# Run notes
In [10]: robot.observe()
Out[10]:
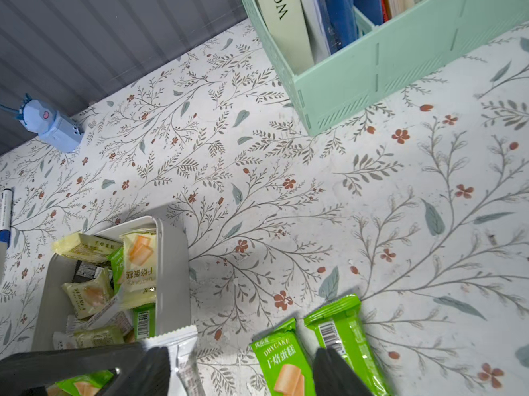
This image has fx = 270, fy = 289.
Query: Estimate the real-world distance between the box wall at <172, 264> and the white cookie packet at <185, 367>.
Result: 15.2 cm.
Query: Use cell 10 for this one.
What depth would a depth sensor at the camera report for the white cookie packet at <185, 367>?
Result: 16.3 cm.
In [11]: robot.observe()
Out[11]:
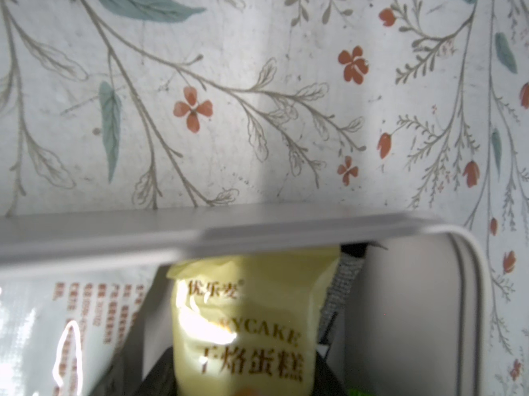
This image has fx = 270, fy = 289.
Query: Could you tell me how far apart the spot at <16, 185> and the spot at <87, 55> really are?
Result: 4.5 cm.
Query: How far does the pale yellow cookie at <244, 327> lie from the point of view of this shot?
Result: 6.6 cm.
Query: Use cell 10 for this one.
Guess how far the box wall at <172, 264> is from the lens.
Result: 30.1 cm.
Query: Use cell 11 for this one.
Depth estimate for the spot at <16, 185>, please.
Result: 7.7 cm.
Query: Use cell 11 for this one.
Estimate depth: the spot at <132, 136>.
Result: 9.1 cm.
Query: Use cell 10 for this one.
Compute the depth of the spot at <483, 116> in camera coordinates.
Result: 29.2 cm.
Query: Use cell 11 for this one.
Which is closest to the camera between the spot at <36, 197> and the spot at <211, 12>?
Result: The spot at <36, 197>.
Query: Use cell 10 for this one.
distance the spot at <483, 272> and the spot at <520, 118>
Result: 14.9 cm.
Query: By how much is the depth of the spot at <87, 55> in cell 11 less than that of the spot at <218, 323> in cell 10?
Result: 20.6 cm.
